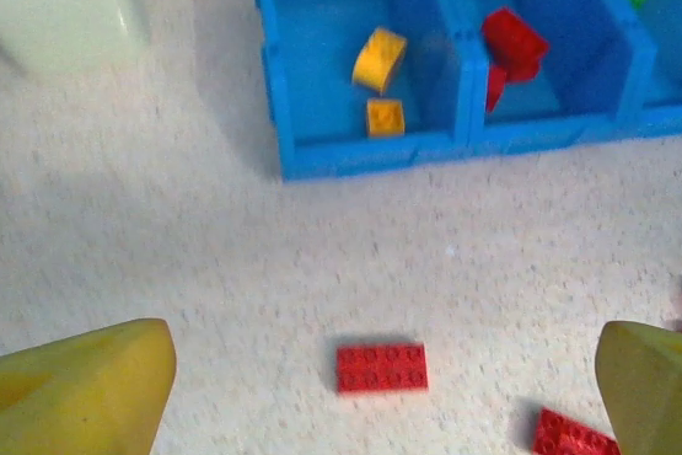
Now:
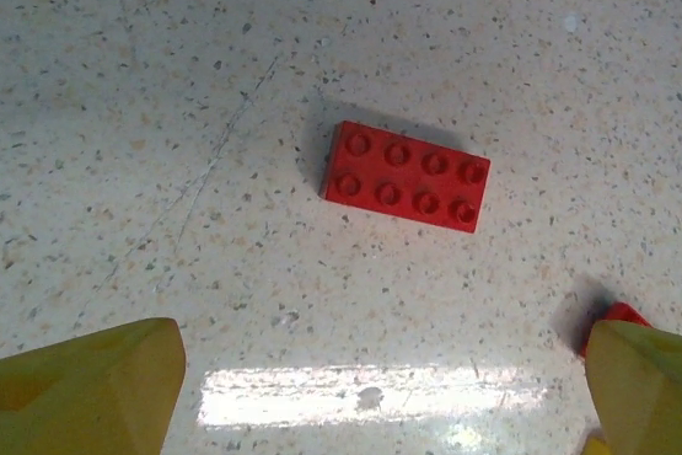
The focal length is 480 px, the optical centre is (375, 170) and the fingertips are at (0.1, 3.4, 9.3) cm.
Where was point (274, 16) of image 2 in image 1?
[290, 303]
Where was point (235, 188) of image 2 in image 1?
[289, 404]
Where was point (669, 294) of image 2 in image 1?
[582, 394]
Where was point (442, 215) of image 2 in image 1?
[406, 383]
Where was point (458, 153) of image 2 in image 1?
[403, 344]
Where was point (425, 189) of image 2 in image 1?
[392, 371]
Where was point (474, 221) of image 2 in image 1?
[426, 381]
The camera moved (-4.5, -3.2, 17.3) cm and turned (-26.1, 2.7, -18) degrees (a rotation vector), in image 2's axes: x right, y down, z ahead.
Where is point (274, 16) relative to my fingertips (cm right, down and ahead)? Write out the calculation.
In image 1: (290, 303)
Lens distortion: small
Corrected for the turn = (290, 303) rotated by (26.1, -2.7, 18) degrees = (265, 47)
Parallax in y = 47 - 16 = 31 px
Pixels from centre = 47 - 170 = -123 px
Depth = (focal length * move down - pixels from centre * move ahead) / parallax = (480 * (-3.2) - (-123) * 17.3) / 31 = (-1536 - (-2127.9)) / 31 = 591.9 / 31 = 19.1 cm
Right of the camera = (x - centre x) * depth / focal length = (274 - 375) * 19.1 / 480 = -4.0 cm
Down from the camera = (y - centre y) * depth / focal length = (16 - 170) * 19.1 / 480 = -6.1 cm
Offset = (right, down, depth) - fingertips = (-4.0, -6.1, 19.1) - (0.1, 3.4, 9.3) = (-4.1, -9.5, 9.8) cm
Between the fingers? no
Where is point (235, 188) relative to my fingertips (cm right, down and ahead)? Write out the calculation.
In image 1: (289, 404)
Lens distortion: small
Corrected for the turn = (289, 404) rotated by (26.1, -2.7, 18) degrees = (244, 136)
Parallax in y = 136 - 188 = -52 px
Pixels from centre = 136 - 170 = -34 px
Depth = (focal length * move down - pixels from centre * move ahead) / parallax = (480 * (-3.2) - (-34) * 17.3) / (-52) = (-1536 - (-588.2)) / (-52) = -947.8 / (-52) = 18.2 cm
Right of the camera = (x - centre x) * depth / focal length = (235 - 375) * 18.2 / 480 = -5.3 cm
Down from the camera = (y - centre y) * depth / focal length = (188 - 170) * 18.2 / 480 = 0.7 cm
Offset = (right, down, depth) - fingertips = (-5.3, 0.7, 18.2) - (0.1, 3.4, 9.3) = (-5.4, -2.7, 8.9) cm
Between the fingers? no
